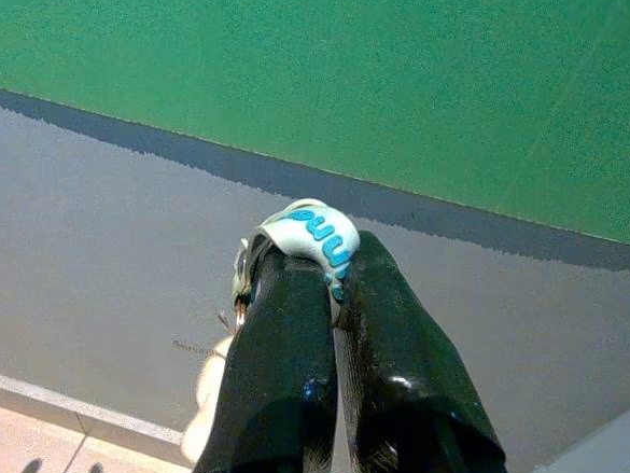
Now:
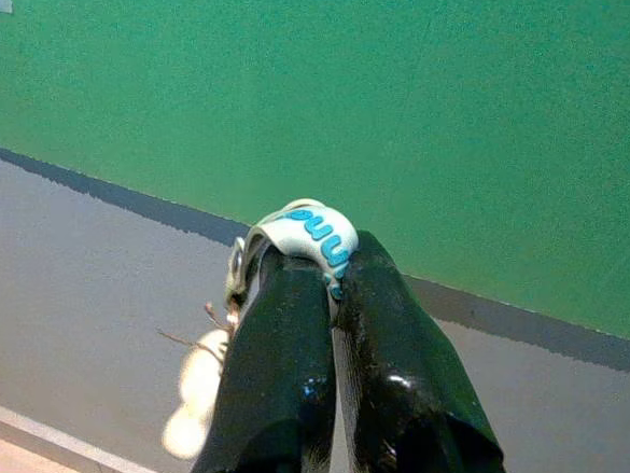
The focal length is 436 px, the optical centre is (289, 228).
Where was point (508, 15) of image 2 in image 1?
out of view
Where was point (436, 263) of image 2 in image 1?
[374, 162]
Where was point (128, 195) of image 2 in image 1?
[82, 118]
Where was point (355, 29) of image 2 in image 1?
out of view
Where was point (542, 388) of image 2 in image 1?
[478, 285]
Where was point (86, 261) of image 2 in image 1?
[46, 195]
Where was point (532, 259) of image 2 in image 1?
[459, 150]
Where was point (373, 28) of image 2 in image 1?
out of view
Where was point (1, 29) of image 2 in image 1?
out of view
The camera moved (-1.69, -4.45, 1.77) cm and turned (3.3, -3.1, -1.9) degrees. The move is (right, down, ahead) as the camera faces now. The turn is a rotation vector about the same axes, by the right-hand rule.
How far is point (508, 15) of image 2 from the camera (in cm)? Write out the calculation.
Same point in image 1: out of view, so can't triangulate
Estimated depth ≈ 18.0 cm
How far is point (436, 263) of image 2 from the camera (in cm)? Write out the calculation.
Same point in image 1: (374, 162)
Lens distortion: small
Without the rotation = (374, 162) rotated by (-3.3, 3.1, 1.9) degrees = (400, 190)
Shift in y = 190 − 263 = -73 px
Pixels from centre = 190 − 228 = -38 px
Depth = (focal length × move down − pixels from centre × move ahead) / shift = (436 × (-4.45) − (-38) × 1.77) / (-73) = (-1940.2 − (-67.26)) / (-73) = -1872.94 / (-73) = 25.7 cm
